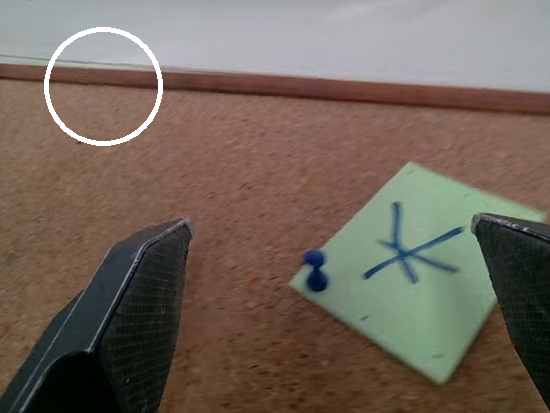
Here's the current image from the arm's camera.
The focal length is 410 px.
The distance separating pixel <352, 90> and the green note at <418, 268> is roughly twelve centimetres.
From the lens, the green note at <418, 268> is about thirteen centimetres away.
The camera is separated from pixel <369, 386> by ten centimetres.
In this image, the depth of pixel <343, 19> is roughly thirty-one centimetres.
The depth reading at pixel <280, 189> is sixteen centimetres.
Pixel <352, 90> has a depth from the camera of twenty-one centimetres.
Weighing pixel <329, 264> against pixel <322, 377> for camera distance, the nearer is pixel <322, 377>.
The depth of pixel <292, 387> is ten centimetres.
